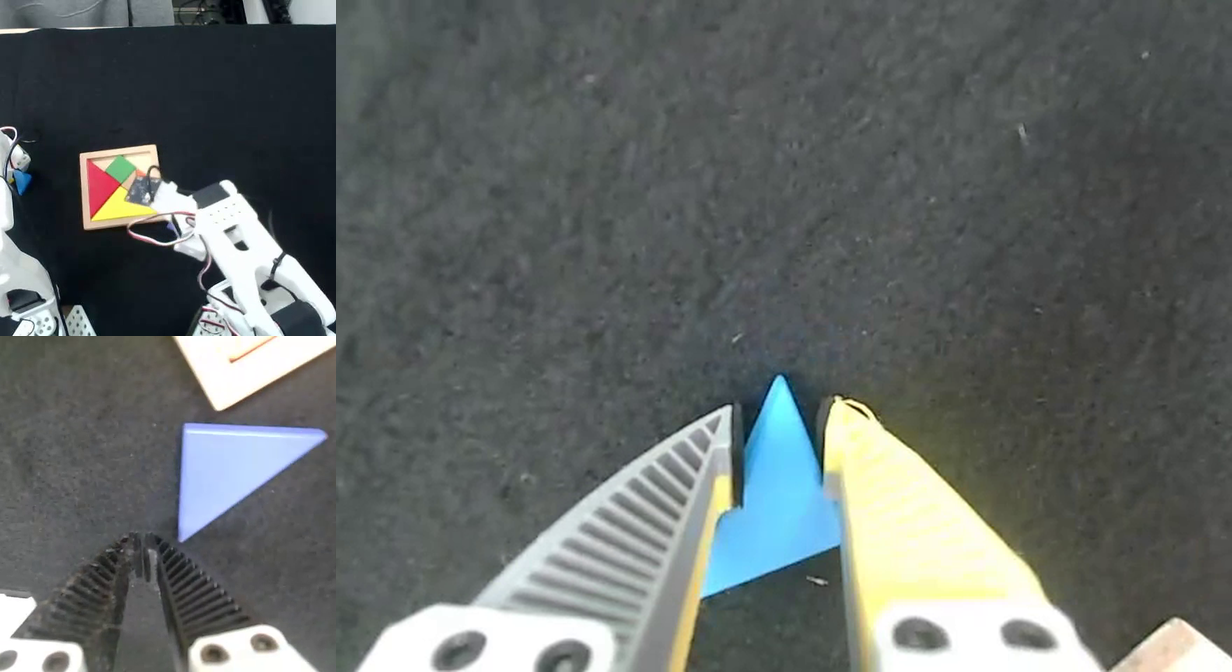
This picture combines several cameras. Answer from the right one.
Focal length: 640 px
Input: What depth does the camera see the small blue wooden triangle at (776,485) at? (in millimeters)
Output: 120 millimeters from the camera.
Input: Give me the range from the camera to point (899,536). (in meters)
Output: About 0.090 meters from the camera.
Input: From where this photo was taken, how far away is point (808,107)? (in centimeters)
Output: Its depth is about 10.4 centimeters.
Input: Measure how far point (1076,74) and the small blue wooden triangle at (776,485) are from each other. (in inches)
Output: It comes to 3.4 inches.
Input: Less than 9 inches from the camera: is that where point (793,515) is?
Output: Yes.
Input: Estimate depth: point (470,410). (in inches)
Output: 4.7 inches, roughly.
